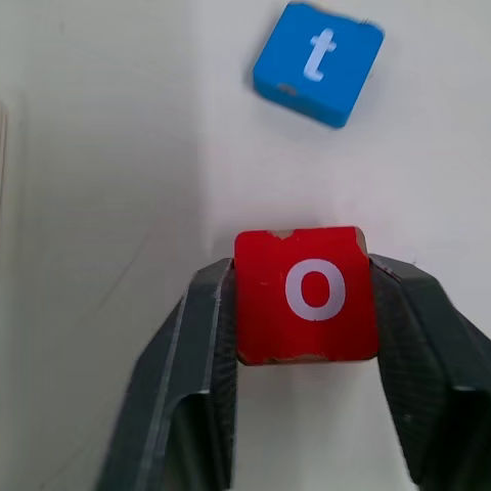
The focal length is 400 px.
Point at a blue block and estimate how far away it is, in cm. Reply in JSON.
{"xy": [318, 55], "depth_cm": 12.2}
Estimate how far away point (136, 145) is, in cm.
12.4
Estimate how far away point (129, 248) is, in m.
0.118
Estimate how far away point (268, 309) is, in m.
0.092
